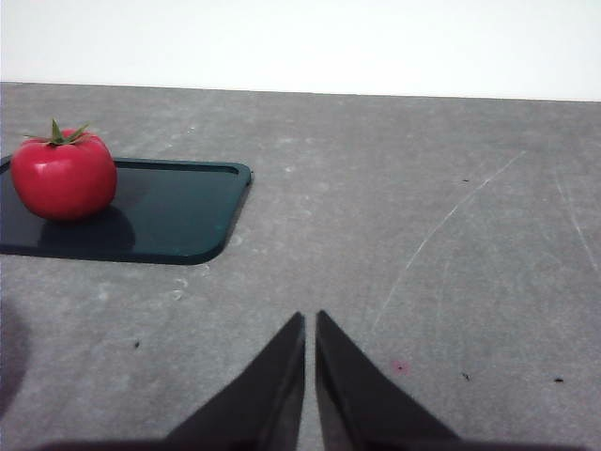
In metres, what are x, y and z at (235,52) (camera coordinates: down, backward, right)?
(-0.270, -0.667, -0.114)

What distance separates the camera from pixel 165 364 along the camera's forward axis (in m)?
0.248

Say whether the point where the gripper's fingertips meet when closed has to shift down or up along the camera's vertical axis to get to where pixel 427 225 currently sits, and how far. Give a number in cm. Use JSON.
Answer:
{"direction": "up", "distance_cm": 2.8}

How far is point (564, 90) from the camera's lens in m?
0.665

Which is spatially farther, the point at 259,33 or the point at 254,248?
the point at 259,33

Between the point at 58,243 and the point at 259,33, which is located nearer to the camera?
the point at 58,243

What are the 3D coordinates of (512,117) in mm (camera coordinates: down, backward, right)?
(-151, -603, 289)

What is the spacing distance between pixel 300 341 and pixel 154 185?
0.359 metres

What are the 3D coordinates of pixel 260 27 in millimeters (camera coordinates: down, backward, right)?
(-299, -645, -72)

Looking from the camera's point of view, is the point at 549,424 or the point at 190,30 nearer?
the point at 549,424

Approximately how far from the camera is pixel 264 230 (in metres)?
0.364

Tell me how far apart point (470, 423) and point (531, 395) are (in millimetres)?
42

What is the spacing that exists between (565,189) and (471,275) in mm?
193

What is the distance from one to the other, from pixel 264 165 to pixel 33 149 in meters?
0.215

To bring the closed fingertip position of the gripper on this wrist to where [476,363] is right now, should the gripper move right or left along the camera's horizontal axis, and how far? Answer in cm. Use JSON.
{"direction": "right", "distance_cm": 9.9}

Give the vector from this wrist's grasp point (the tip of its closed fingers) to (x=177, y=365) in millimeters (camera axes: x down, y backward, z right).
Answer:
(53, -125, -77)

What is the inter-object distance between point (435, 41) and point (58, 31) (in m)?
0.585

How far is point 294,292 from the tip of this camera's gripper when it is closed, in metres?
0.178

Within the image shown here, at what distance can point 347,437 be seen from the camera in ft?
0.247

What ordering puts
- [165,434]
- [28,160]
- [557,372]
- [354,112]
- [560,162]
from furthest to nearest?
[354,112] > [560,162] > [28,160] > [557,372] > [165,434]

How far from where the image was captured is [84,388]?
234mm

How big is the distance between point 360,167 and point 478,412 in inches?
11.49

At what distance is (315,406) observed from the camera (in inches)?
8.92

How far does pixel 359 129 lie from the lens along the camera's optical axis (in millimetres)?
560

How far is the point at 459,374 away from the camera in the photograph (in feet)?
0.804

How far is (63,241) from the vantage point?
1.114 ft

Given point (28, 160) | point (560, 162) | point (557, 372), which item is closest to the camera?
point (557, 372)
